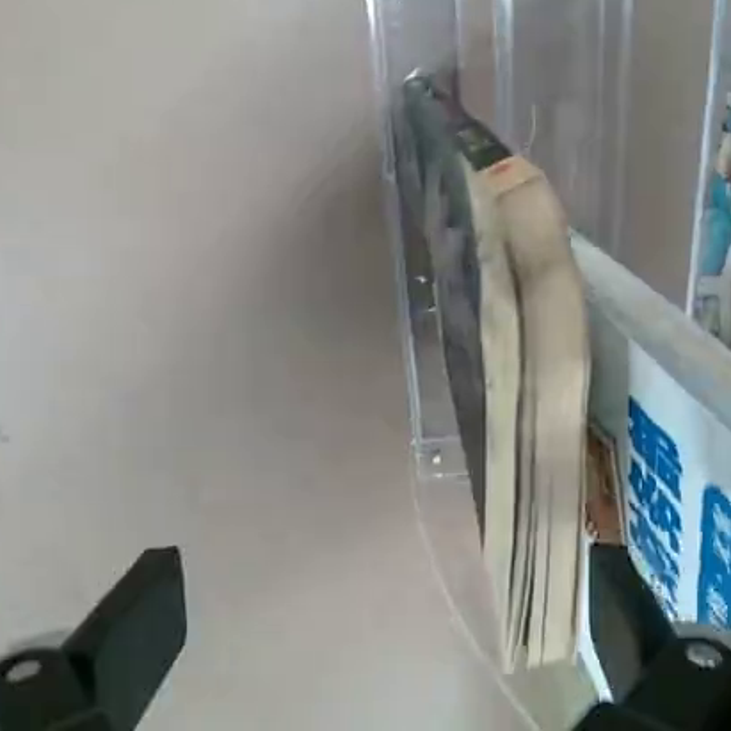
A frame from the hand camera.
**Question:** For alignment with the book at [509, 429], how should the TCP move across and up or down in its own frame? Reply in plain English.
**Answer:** It's 2.8 cm to the right and 2.2 cm up.

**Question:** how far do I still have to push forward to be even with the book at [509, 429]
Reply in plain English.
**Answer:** Around 2.1 cm forward.

